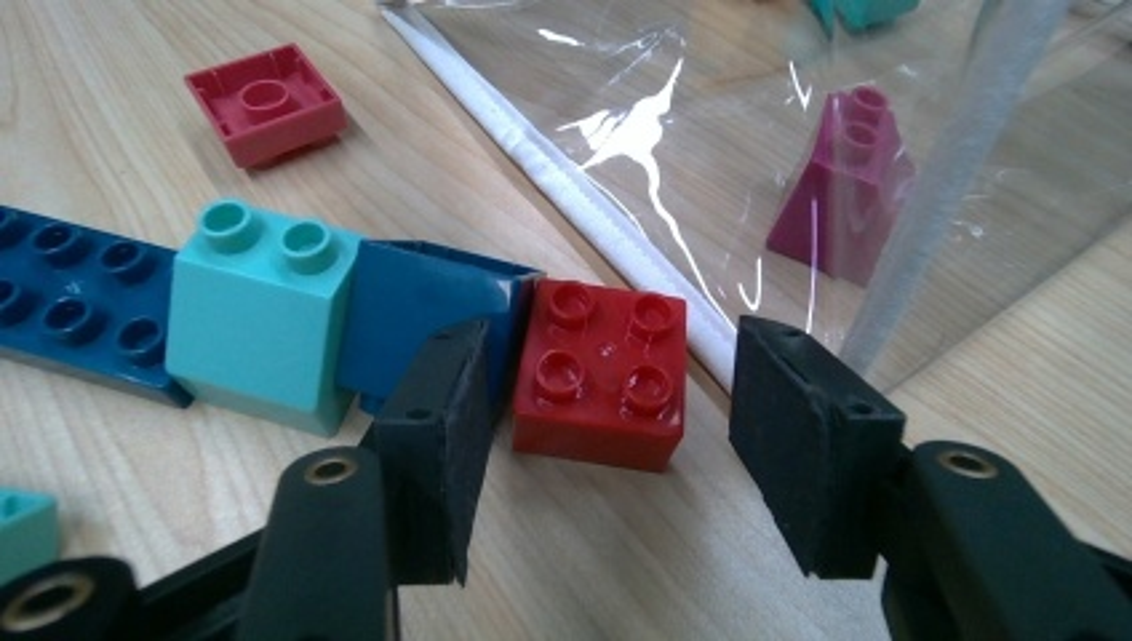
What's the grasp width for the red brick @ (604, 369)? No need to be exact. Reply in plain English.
Maybe 31 mm.
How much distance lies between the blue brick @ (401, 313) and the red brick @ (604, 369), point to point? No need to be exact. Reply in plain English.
About 40 mm.
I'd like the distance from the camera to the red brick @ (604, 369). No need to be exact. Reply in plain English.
110 mm or so.
